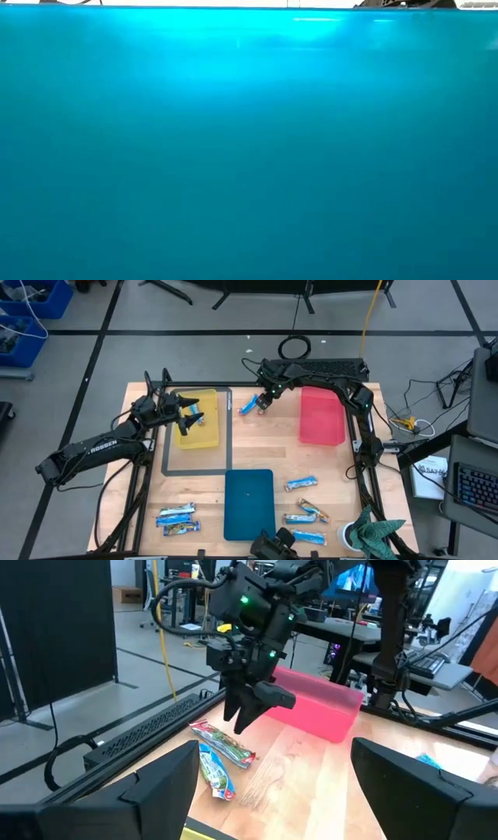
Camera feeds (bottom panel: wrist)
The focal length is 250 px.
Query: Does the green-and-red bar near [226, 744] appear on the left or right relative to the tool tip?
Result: Left.
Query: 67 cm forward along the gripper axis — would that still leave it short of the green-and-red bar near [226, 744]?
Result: No.
